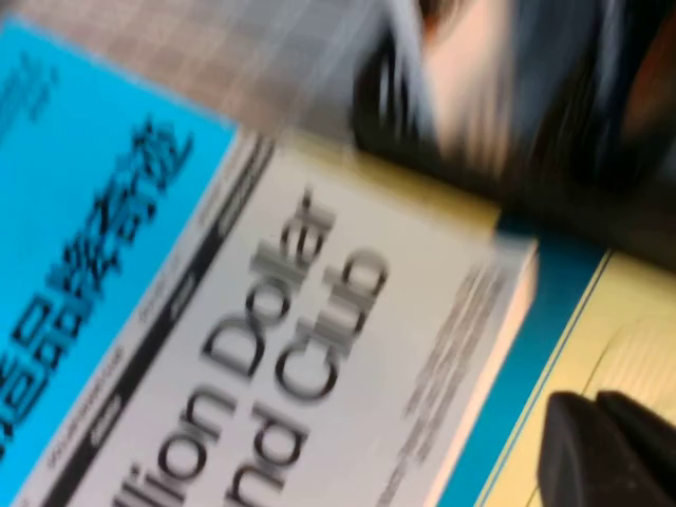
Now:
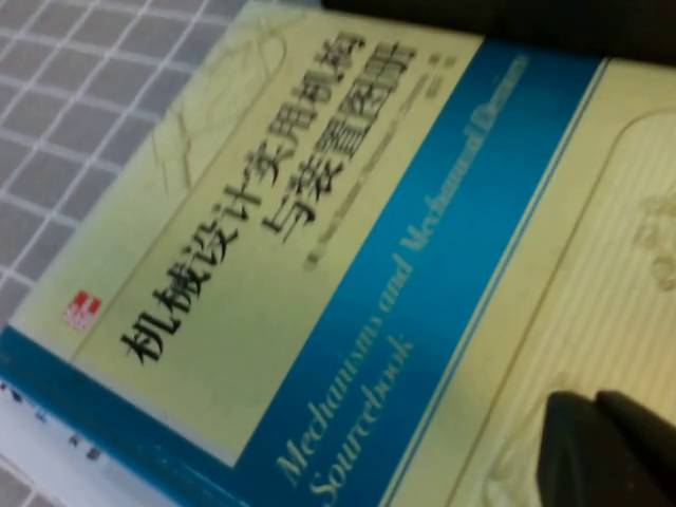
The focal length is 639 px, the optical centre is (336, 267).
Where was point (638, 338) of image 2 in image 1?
out of view
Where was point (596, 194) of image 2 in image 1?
hidden
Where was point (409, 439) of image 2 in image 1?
out of view
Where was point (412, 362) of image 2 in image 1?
out of view
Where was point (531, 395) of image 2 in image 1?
out of view
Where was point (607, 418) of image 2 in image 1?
on the gripper
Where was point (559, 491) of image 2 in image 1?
on the gripper
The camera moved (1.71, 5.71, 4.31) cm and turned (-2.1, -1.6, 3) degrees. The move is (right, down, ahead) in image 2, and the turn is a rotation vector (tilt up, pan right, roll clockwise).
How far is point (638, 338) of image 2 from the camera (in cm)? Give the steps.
Same point in image 1: out of view, so can't triangulate
Depth by eye ≈ 16.9 cm
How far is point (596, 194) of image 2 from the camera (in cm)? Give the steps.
Same point in image 1: hidden, so can't triangulate
Depth by eye ≈ 19.2 cm
